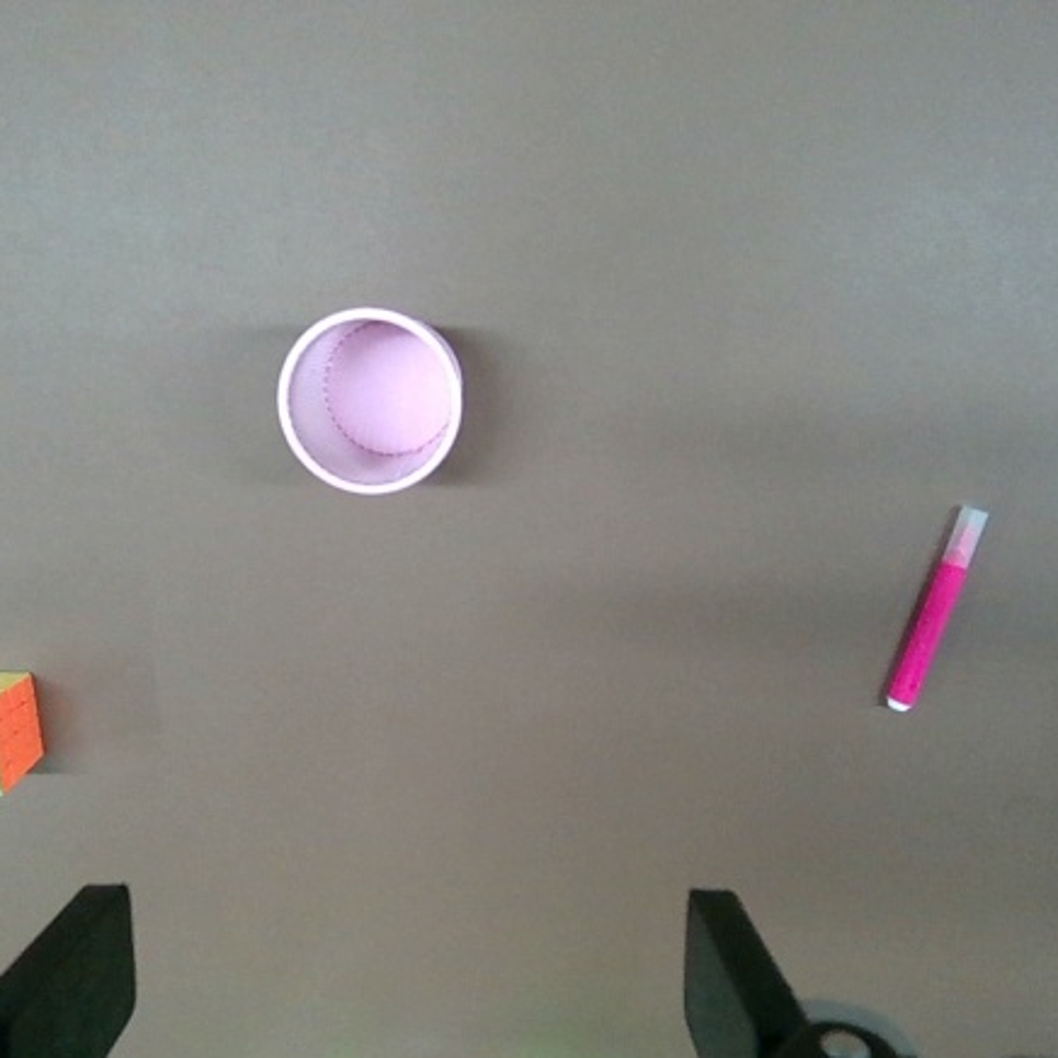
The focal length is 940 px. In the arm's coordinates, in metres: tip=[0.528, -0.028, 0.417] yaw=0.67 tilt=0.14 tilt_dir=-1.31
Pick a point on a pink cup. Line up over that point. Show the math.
Pink cup: at (372, 377)
Where the gripper would land: (489, 545)
Gap right in the image ≈ -0.066 m
Gap up in the image ≈ 0.102 m
Image right, in the arm's axes = (cos(yaw), sin(yaw)) = (cos(0.67), sin(0.67)) = (0.784, 0.621)
Image up, in the arm's axes = (-sin(yaw), cos(yaw)) = (-0.621, 0.784)
Move = gap right * image right + gap up * image up = -0.066 * (0.784, 0.621) + 0.102 * (-0.621, 0.784) = (-0.115, 0.039) m
New position = tip + move = (0.528, -0.028) + (-0.115, 0.039) = (0.413, 0.011) m
Distance to move = sqrt((-0.115)^2 + 0.039^2) = 0.121 m
Lined up to begin with (within 0.02 m)? 0.121 >= 0.02, so no
